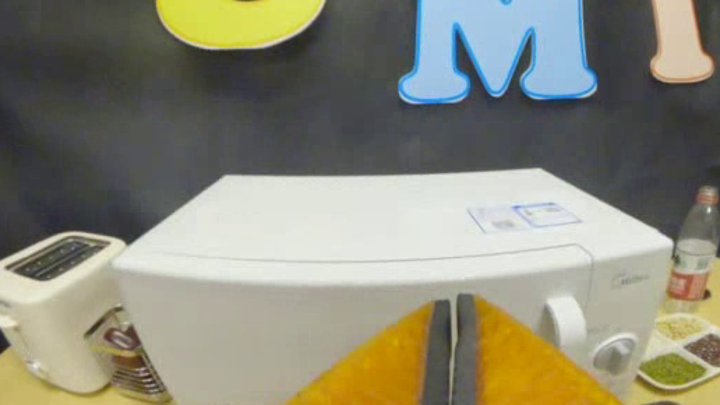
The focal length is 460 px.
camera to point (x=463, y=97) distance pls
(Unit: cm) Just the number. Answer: 70.1
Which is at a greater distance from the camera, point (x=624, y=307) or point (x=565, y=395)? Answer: point (x=624, y=307)
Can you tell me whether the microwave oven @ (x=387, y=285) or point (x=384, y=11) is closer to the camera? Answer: microwave oven @ (x=387, y=285)
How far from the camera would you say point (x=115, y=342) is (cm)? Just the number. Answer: 45.2
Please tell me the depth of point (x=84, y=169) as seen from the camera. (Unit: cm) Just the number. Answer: 67.3
